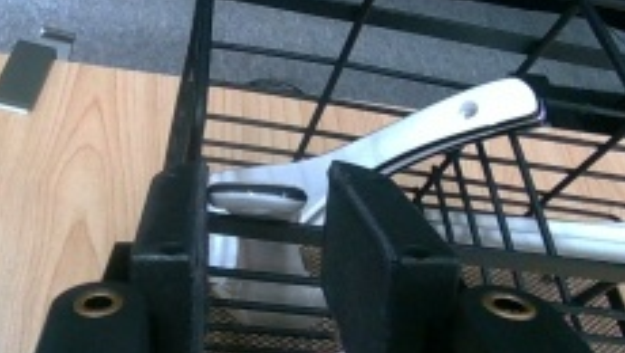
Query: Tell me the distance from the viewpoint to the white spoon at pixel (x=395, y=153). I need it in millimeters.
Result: 194 millimeters
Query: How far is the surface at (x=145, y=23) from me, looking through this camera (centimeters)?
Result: 119.2 centimeters
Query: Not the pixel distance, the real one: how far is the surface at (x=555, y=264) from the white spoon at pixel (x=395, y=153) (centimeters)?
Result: 6.5 centimeters
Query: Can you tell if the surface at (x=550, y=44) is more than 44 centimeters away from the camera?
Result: no
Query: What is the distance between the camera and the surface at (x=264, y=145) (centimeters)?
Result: 30.9 centimeters
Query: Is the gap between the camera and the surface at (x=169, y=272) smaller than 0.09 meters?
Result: yes
